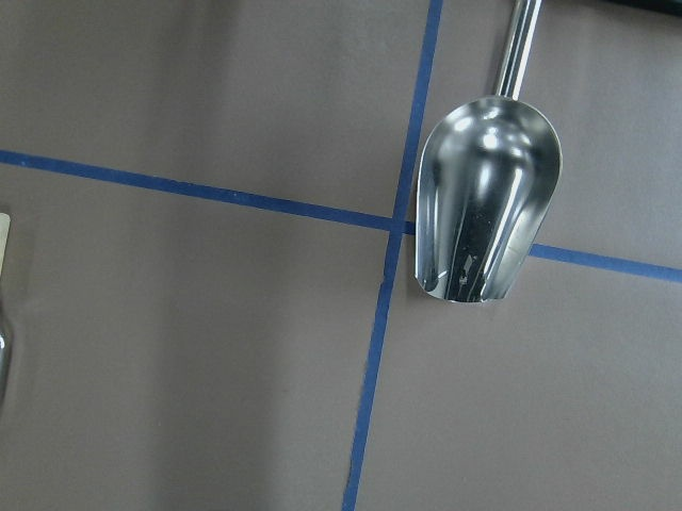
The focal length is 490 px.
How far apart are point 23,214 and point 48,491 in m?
0.210

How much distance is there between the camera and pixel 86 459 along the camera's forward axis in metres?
0.370

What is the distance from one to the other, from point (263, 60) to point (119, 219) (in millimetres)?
164

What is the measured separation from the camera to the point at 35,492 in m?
0.369

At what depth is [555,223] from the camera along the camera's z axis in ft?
1.252

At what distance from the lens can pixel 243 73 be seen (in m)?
0.377

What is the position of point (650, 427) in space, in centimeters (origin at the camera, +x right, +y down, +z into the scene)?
(23.9, 13.5, 38.1)

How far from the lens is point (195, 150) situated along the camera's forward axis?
1.233ft

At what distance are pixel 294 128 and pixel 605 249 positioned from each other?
25.8cm

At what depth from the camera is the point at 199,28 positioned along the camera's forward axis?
377 millimetres

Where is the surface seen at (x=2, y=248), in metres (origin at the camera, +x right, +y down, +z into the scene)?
(-0.255, -0.004, 0.368)

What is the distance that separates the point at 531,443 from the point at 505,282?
0.131m

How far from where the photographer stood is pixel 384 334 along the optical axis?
0.377 m

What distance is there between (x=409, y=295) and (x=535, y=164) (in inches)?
5.10

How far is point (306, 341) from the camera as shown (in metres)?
0.376

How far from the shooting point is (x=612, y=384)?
1.248 ft

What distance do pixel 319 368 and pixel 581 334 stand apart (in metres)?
0.204

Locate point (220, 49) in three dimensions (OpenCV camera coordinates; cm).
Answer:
(-9.4, -15.7, 37.7)
